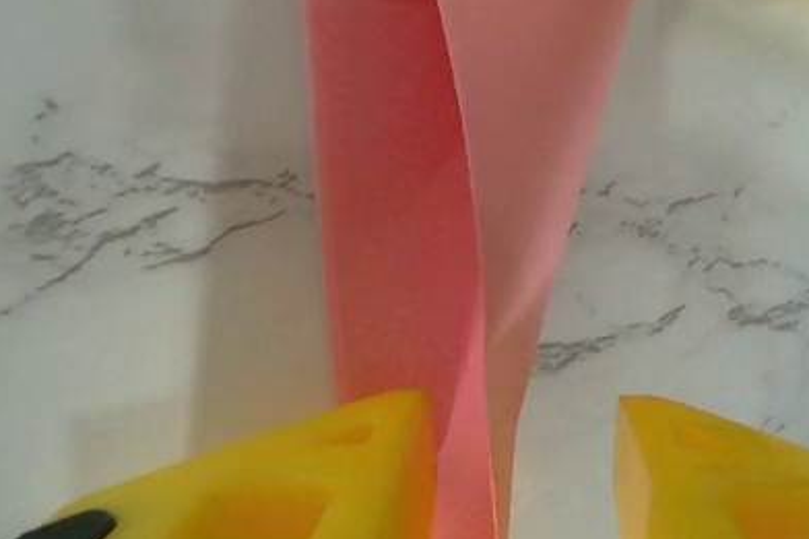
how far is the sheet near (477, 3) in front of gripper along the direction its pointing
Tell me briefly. 1 inch along the approach axis.
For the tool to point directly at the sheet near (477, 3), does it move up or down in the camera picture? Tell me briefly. Up, in its own frame.
